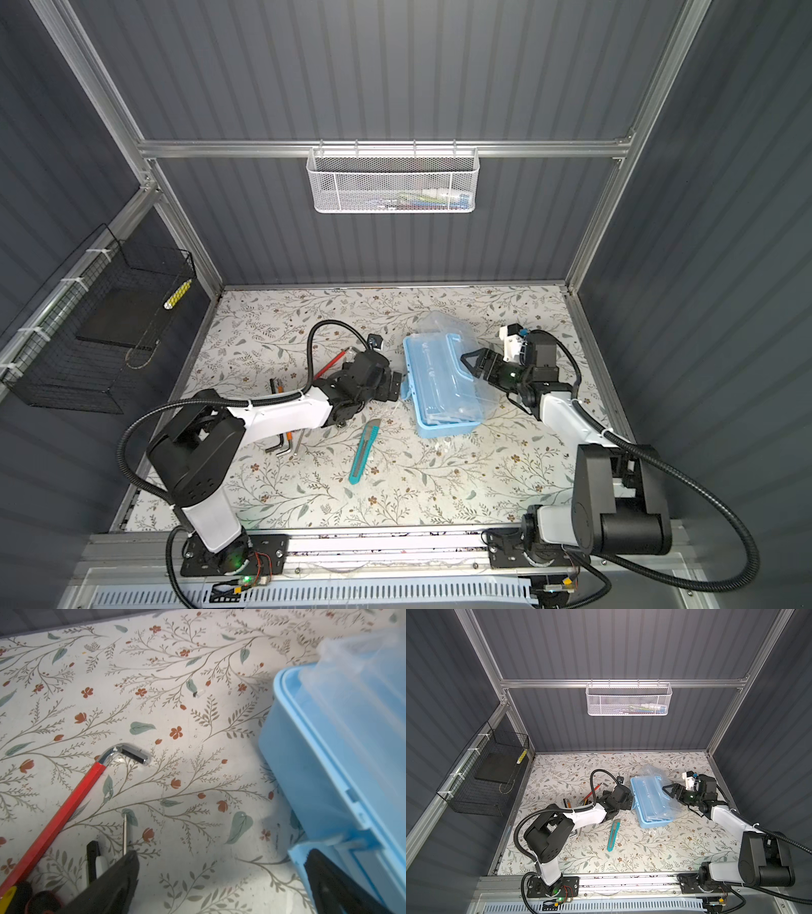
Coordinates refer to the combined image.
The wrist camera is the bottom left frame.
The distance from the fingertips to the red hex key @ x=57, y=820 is 17.5 cm.
